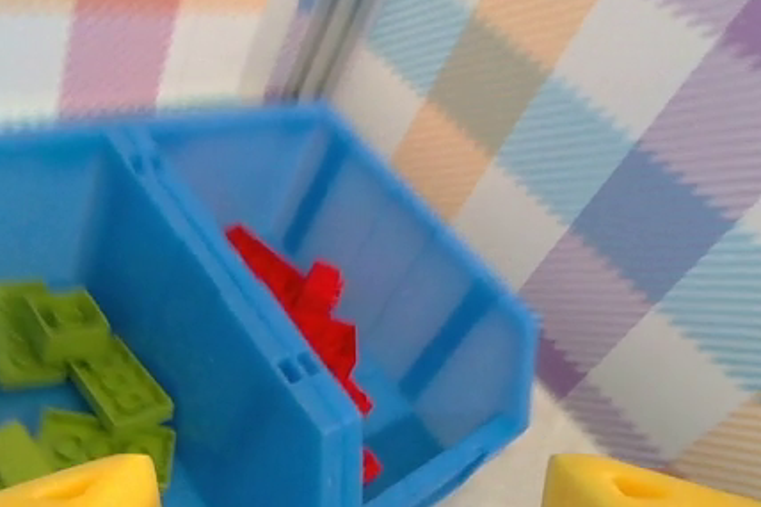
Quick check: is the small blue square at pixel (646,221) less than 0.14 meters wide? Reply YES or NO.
YES
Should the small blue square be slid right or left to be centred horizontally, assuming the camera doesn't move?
left
